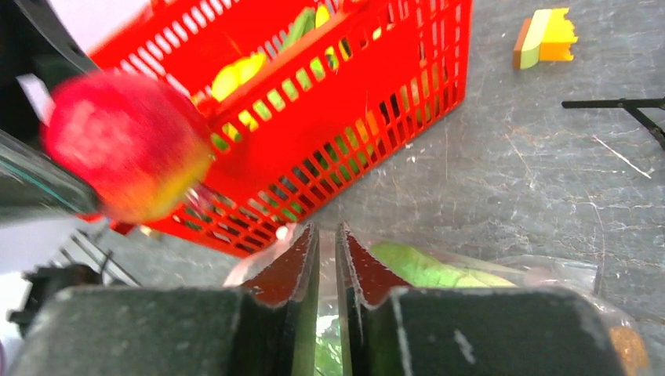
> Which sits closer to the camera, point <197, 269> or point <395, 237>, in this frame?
point <395, 237>
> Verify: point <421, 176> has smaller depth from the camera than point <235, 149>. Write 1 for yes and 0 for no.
0
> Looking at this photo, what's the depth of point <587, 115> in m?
0.392
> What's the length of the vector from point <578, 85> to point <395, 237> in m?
0.295
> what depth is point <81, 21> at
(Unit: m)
0.607
